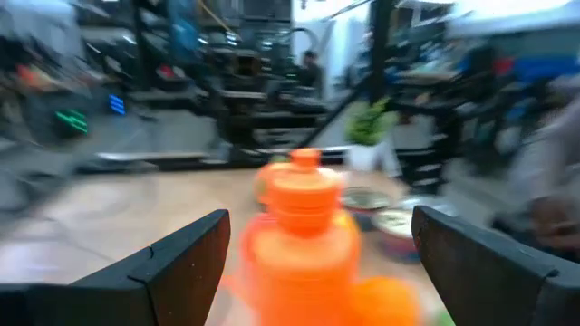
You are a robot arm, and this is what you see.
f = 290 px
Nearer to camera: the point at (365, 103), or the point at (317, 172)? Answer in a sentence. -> Comparing the point at (365, 103) and the point at (317, 172), the smaller distance from the camera belongs to the point at (317, 172).
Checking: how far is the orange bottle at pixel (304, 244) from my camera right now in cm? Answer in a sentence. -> The range from the camera to the orange bottle at pixel (304, 244) is 18.6 centimeters.
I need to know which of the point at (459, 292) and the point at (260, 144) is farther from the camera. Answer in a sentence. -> Of the pair the point at (459, 292) and the point at (260, 144), the one farther out is the point at (260, 144).
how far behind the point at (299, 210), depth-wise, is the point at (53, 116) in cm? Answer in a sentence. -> The additional distance from the camera to the point at (53, 116), beyond the point at (299, 210), is 371.7 centimeters.
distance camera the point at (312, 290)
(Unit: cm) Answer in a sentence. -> The point at (312, 290) appears at a camera distance of 18.3 centimeters.
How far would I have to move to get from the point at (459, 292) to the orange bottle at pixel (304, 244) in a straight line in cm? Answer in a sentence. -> A string stretched from the point at (459, 292) to the orange bottle at pixel (304, 244) would measure 11.3 centimeters.
